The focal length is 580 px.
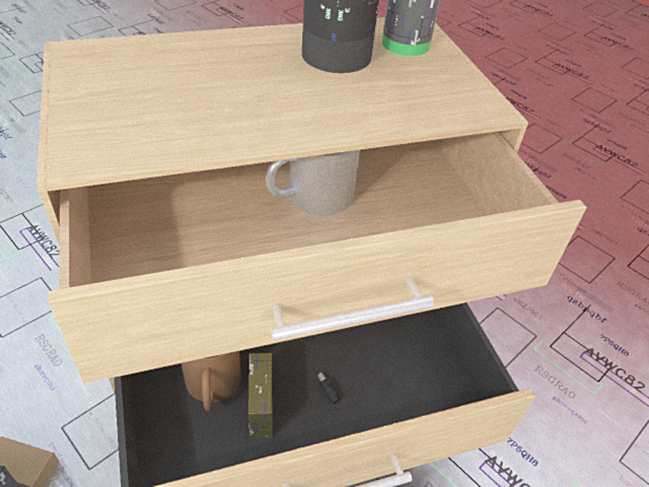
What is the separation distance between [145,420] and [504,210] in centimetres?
53.8

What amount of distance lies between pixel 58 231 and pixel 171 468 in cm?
34.8

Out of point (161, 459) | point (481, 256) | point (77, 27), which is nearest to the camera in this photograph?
point (481, 256)

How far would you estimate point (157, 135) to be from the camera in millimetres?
588

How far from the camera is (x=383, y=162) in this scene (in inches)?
30.99

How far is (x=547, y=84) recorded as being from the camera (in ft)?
5.776

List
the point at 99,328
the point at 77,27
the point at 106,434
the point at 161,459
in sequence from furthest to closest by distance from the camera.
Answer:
the point at 77,27
the point at 106,434
the point at 161,459
the point at 99,328

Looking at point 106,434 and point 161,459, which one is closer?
point 161,459

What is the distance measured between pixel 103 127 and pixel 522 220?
0.426 metres

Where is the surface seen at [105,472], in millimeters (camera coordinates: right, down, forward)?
(-325, 340, 863)

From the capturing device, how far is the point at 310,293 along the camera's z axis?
1.753ft

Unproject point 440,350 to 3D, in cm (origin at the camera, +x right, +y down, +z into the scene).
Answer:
(17.8, 16.4, 88.8)

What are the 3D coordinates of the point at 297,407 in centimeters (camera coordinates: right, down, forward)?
(-3.7, 22.7, 80.6)

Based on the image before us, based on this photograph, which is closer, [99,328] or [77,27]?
[99,328]

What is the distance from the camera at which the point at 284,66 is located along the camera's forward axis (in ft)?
2.303

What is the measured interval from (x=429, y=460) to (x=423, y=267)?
0.330 metres

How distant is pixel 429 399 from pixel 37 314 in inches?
28.11

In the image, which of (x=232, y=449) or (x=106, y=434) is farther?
(x=106, y=434)

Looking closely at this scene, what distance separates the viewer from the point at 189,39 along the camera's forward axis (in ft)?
2.410

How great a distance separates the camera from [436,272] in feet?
1.870

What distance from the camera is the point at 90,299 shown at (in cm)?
45.6

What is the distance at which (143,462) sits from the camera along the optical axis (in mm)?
739

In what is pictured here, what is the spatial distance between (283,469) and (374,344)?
291 millimetres
